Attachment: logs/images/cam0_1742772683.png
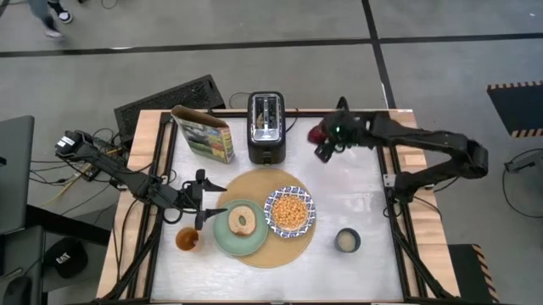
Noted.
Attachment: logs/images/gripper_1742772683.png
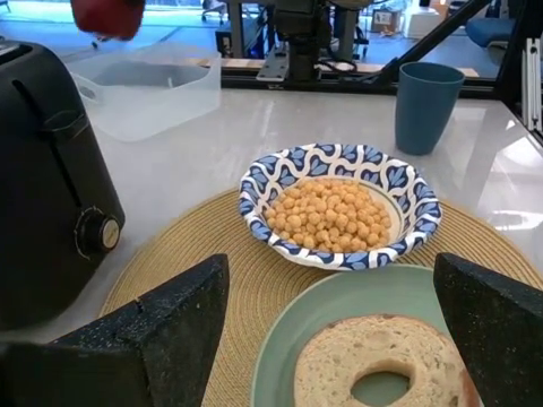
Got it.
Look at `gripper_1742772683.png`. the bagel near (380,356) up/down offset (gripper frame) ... down by 116 millimeters
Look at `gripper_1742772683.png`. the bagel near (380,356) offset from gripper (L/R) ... right by 42 millimeters
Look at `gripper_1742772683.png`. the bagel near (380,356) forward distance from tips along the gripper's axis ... 93 millimeters
